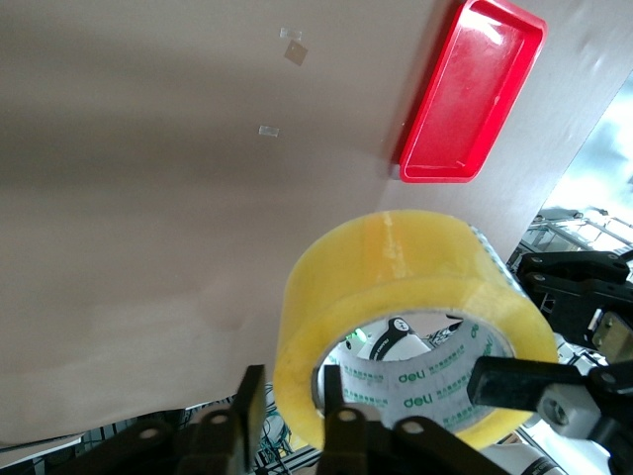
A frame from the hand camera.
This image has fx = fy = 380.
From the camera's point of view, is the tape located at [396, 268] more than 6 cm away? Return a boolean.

True

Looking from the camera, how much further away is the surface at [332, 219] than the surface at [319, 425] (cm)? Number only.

60.0

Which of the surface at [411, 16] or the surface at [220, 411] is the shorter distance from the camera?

surface at [220, 411]

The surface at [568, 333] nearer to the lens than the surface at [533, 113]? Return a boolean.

True

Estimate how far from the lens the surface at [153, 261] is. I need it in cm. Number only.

58.6

